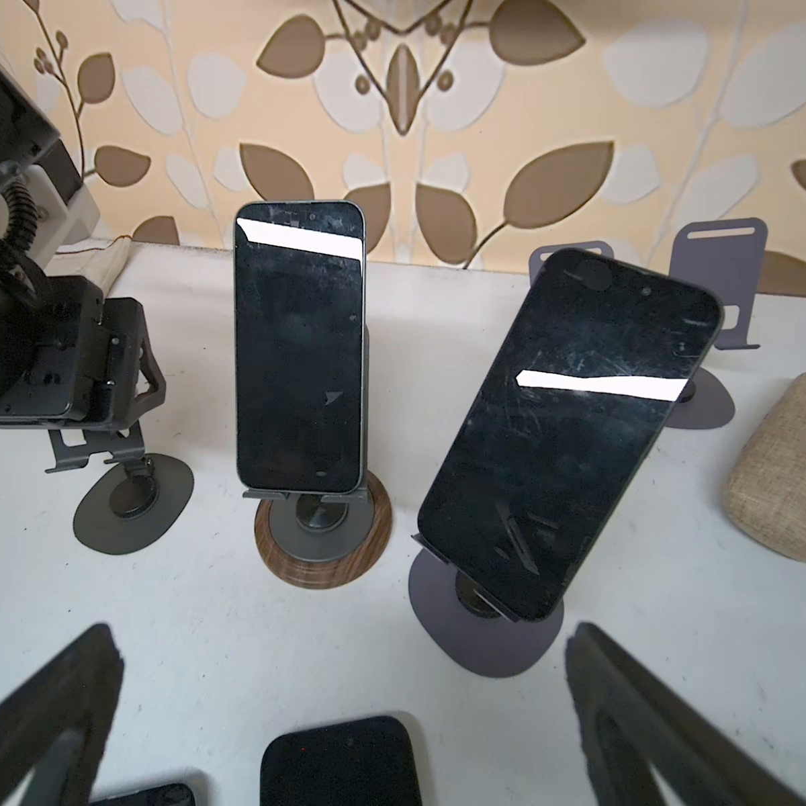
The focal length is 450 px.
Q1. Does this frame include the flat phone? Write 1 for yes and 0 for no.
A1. 1

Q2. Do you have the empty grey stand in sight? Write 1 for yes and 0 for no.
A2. 1

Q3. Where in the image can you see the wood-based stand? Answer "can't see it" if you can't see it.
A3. (322,551)

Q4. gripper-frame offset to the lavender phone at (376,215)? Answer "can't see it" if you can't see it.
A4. can't see it

